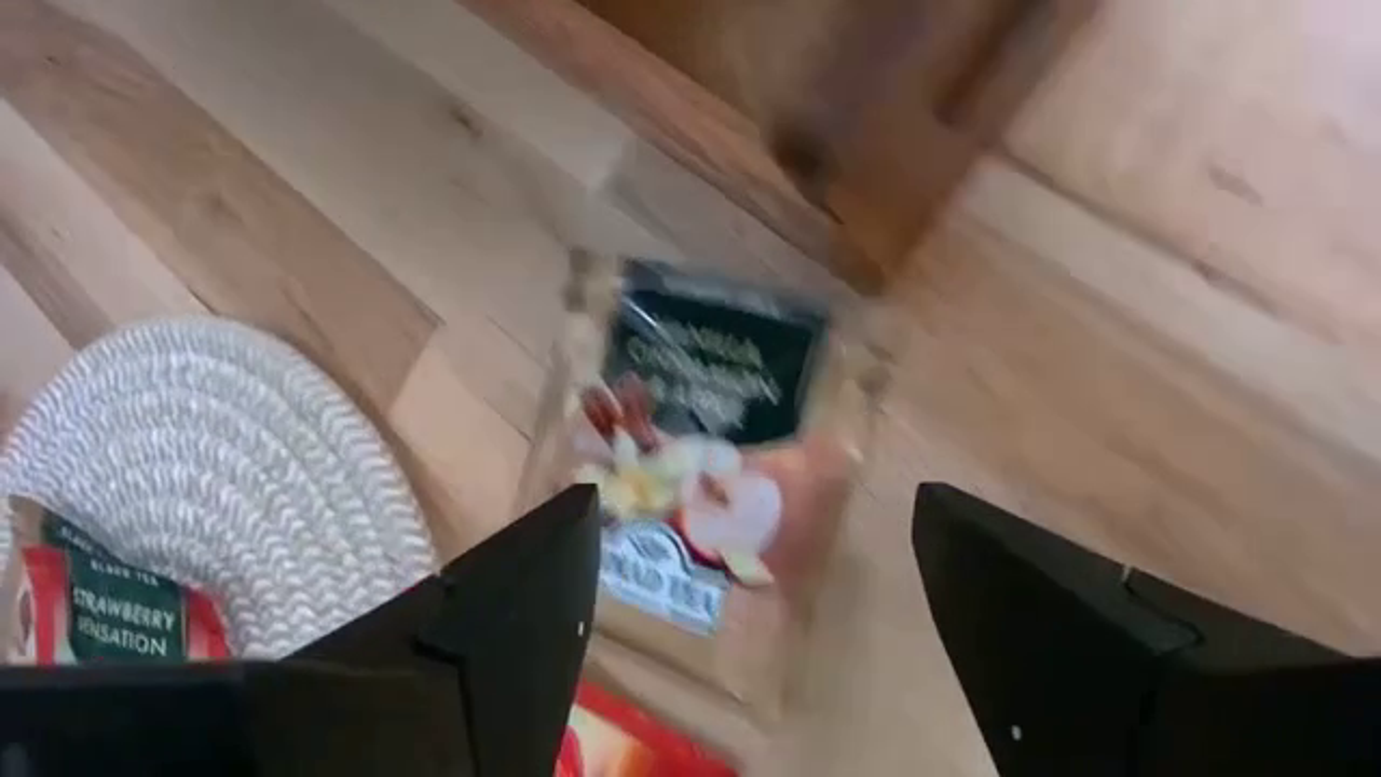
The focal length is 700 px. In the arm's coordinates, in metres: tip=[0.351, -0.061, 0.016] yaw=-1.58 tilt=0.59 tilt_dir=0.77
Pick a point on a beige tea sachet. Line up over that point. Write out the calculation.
Beige tea sachet: pixel (695, 486)
Where the gripper would land: (811, 495)
Offset right in the picture ≈ -0.022 m
Offset up in the picture ≈ 0.001 m
Picture right, in the arm's axes = (cos(yaw), sin(yaw)) = (cos(-1.58), sin(-1.58)) = (-0.009, -1.000)
Picture up, in the arm's axes = (-sin(yaw), cos(yaw)) = (1.000, -0.009)
Move = offset right * picture right + offset up * picture up = -0.022 * (-0.009, -1.000) + 0.001 * (1.000, -0.009) = (0.001, 0.022) m
New position = tip + move = (0.351, -0.061) + (0.001, 0.022) = (0.352, -0.039) m
Distance to move = sqrt(0.001^2 + 0.022^2) = 0.022 m
Lined up before moving (within 0.02 m)? 0.022 >= 0.02, so no
